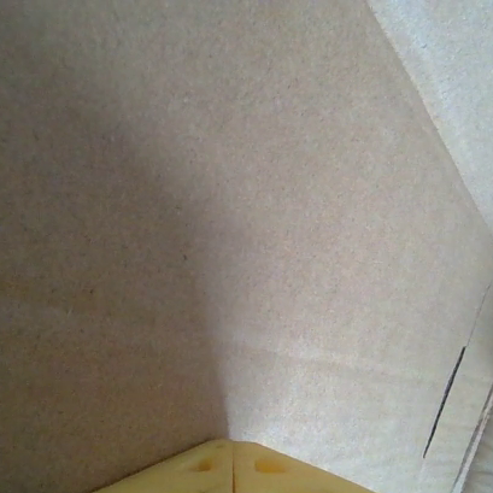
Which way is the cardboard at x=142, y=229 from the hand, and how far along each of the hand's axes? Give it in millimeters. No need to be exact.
left: 12 millimetres, up: 50 millimetres, back: 5 millimetres

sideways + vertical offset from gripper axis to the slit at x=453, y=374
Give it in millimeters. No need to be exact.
right: 113 millimetres, down: 69 millimetres

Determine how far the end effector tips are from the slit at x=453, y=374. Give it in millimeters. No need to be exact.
182 millimetres

